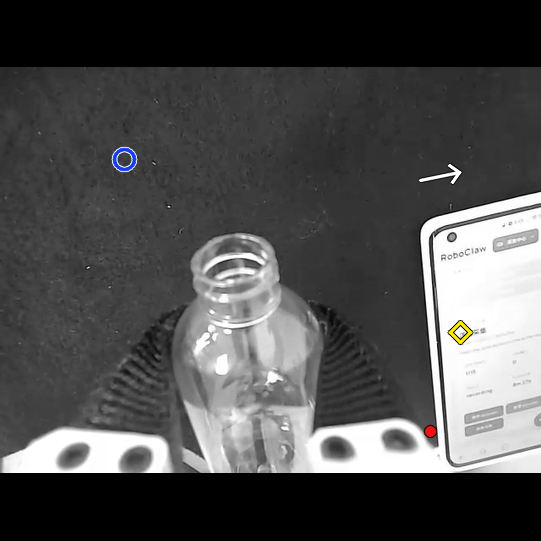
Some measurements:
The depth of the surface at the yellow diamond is 20.7 cm.
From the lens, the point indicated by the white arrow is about 18.4 cm away.
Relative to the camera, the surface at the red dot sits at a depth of 23.0 cm.
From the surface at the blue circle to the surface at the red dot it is 22.5 cm.
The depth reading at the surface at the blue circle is 17.2 cm.
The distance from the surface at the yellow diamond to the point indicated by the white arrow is 8.4 cm.
